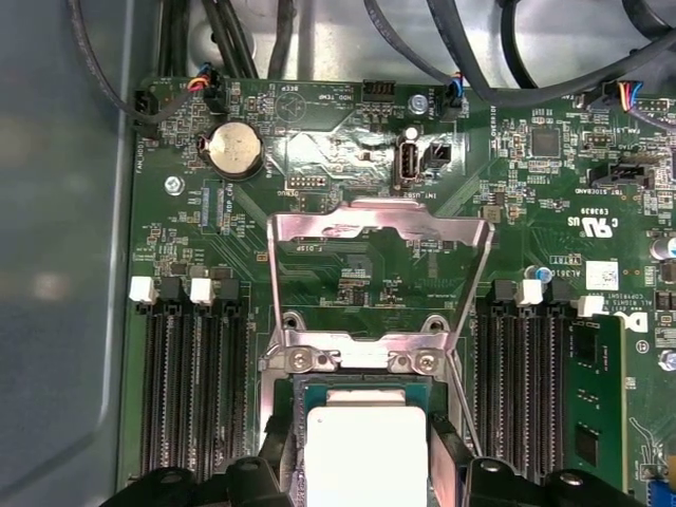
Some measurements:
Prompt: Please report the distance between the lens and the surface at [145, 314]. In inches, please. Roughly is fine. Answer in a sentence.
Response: The surface at [145, 314] sits about 6 inches away.

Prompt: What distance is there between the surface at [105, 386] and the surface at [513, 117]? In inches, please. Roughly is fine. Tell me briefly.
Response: Approximately 7 inches.

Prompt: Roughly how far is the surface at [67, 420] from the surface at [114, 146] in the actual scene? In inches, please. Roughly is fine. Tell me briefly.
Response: Close to 4 inches.

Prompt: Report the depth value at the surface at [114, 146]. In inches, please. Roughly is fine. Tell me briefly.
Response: Depth: 6 inches.

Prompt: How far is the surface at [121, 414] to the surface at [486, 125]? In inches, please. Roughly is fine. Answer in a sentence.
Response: I get 7 inches.

